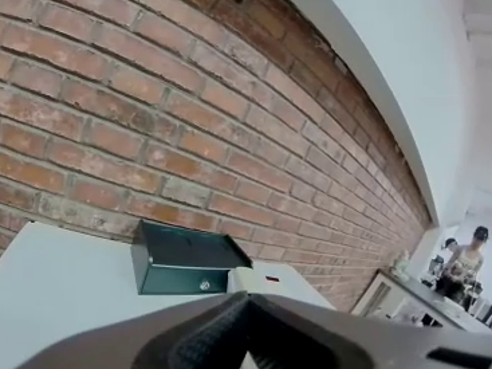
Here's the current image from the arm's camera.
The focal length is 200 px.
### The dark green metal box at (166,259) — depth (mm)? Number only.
341

